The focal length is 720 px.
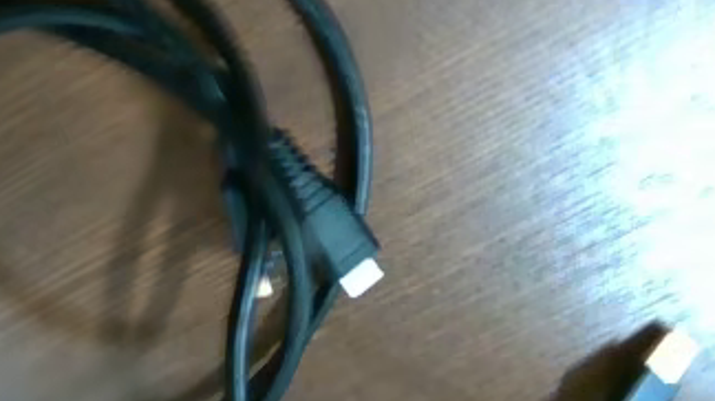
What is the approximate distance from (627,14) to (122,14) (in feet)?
0.41

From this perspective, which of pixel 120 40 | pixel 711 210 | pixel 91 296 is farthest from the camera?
pixel 711 210

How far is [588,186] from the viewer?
0.660ft

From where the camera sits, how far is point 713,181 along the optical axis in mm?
208

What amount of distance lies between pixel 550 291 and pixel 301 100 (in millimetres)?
90

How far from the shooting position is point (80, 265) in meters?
0.18

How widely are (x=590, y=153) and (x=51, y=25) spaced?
14.0 centimetres

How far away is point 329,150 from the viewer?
18.4 cm

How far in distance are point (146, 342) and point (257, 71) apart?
0.263 ft

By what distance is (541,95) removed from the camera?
19.0cm

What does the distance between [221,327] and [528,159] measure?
9.3cm

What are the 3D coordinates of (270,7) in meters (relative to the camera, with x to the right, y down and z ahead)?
(-0.021, -0.046, 0.169)

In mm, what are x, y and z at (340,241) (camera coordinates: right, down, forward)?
(-5, 10, 180)

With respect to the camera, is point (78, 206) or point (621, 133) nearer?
point (78, 206)

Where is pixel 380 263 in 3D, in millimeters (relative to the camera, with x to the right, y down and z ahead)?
(6, 17, 197)

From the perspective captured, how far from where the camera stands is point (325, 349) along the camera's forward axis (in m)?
0.20

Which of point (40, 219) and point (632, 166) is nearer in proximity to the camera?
point (40, 219)

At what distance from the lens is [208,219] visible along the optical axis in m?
0.18

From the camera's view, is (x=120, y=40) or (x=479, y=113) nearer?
(x=120, y=40)

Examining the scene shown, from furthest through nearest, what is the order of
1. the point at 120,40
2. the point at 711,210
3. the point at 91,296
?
the point at 711,210, the point at 91,296, the point at 120,40

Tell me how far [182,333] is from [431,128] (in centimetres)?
8.7

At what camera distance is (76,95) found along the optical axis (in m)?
0.17

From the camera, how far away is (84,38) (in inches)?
6.39
